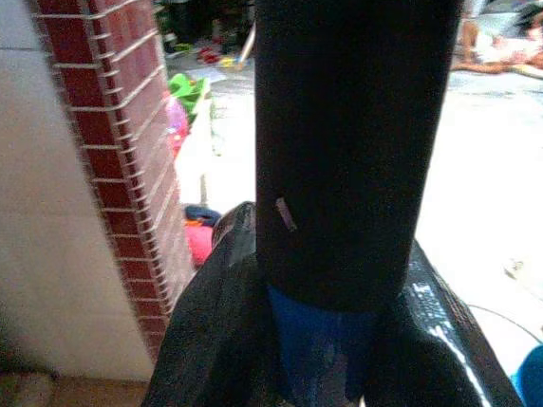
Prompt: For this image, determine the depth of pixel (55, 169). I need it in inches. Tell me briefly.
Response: 18.7 inches from the camera.

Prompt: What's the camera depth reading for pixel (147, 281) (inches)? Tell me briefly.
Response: About 24.0 inches.

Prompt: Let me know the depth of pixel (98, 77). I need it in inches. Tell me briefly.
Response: 15.8 inches from the camera.

